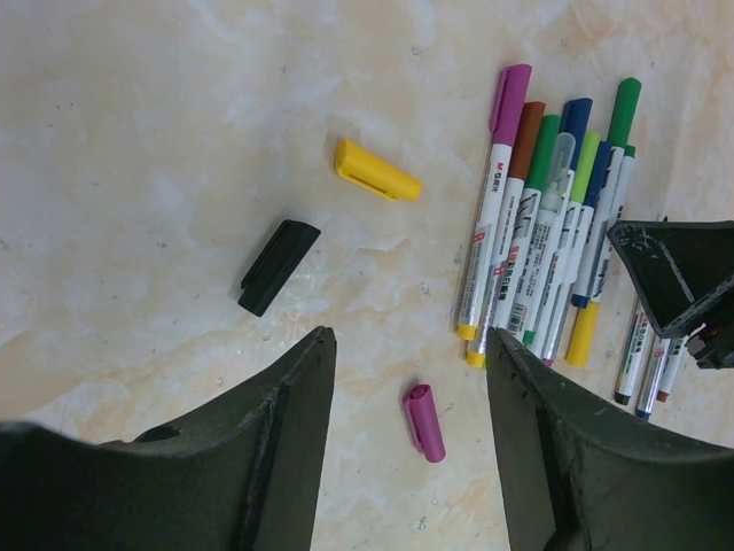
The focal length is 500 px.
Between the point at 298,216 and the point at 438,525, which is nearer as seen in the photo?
the point at 298,216

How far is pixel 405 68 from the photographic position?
220 millimetres

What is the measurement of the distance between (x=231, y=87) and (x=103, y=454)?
16.9 centimetres

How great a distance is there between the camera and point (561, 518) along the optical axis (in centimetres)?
7.1

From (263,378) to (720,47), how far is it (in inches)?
16.33

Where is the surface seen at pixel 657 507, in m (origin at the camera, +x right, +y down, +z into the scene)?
(0.030, 0.024, 0.049)

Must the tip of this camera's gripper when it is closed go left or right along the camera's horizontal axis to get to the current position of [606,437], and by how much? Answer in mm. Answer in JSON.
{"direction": "right", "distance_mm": 21}

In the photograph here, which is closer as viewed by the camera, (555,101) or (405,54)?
(405,54)

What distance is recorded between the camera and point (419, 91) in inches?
8.87

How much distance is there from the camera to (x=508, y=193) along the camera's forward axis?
0.250 m

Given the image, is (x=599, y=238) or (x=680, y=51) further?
(x=680, y=51)

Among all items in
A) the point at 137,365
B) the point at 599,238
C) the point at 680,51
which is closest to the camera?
the point at 137,365

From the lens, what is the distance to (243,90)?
0.189 metres

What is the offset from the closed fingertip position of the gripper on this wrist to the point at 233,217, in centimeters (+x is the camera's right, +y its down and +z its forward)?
(-6.4, -4.1, 4.6)

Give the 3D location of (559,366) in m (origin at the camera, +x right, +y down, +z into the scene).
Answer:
(0.121, 0.057, 0.301)

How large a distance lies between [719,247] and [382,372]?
0.177 m

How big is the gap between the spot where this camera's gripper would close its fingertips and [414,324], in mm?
95

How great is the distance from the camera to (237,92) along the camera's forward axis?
0.619 feet

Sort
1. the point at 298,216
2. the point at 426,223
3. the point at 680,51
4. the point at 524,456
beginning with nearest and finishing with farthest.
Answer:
the point at 524,456, the point at 298,216, the point at 426,223, the point at 680,51

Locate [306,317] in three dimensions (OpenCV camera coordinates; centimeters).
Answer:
(-2.5, 1.8, 21.5)

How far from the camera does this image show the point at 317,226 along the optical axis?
8.33 inches

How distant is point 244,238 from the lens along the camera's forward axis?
19.8 centimetres

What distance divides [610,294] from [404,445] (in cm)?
17.5

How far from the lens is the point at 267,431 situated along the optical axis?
0.080 m

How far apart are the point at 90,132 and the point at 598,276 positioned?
26.7 centimetres

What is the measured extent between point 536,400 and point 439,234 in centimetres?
16.0

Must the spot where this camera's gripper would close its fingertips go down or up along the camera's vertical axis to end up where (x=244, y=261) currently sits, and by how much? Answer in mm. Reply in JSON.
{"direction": "up", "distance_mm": 25}
